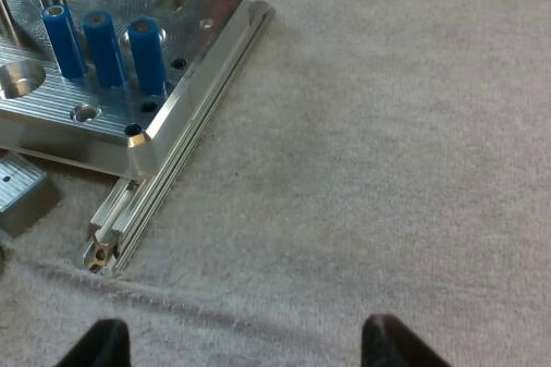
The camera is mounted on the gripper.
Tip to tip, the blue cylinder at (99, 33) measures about 4.9 centimetres.
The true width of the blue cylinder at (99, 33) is 1.7 centimetres.
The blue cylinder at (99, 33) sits 40.8 centimetres from the camera.
